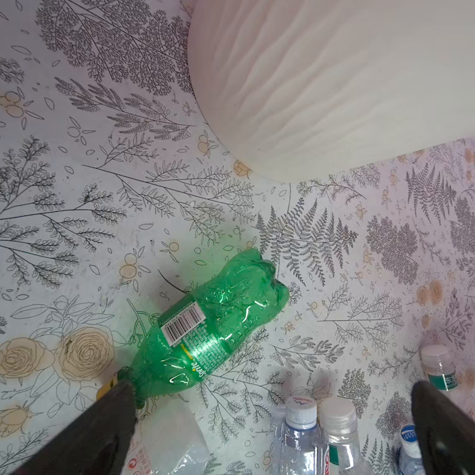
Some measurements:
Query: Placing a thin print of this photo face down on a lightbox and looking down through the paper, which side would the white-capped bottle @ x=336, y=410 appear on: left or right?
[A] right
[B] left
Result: [B] left
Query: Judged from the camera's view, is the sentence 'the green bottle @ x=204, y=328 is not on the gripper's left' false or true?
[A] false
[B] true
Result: [A] false
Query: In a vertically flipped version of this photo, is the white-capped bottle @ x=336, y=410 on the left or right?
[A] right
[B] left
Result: [A] right
